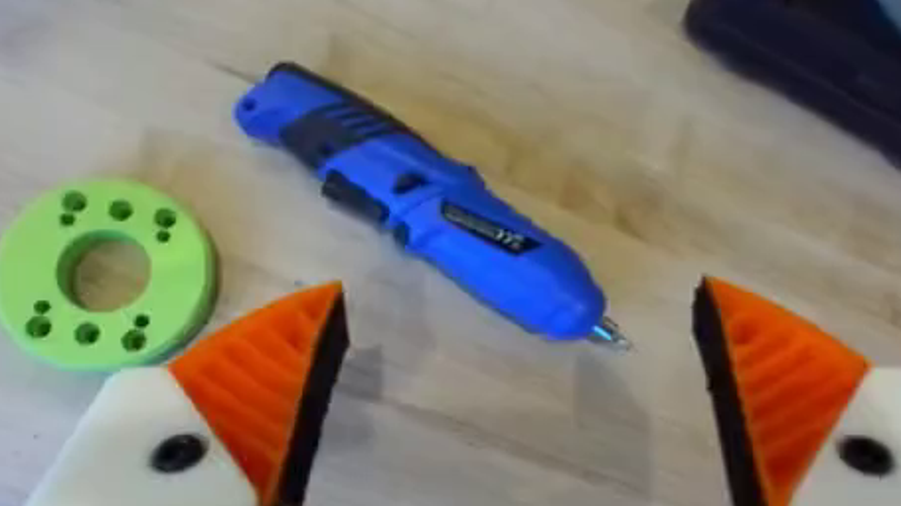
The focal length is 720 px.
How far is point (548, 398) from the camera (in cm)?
38.1
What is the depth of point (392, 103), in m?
0.398
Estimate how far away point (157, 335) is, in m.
0.323
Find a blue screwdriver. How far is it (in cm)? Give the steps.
Location: (425, 204)
Opposite edges: (255, 85), (617, 330)
Size in the image = sqrt((617 - 255)^2 + (330 - 85)^2) = 437 px
Physical size ≈ 22.0 cm
Distance from the camera = focal length * physical size / size in the image = 720 * 22.0 / 437 = 36.2 cm
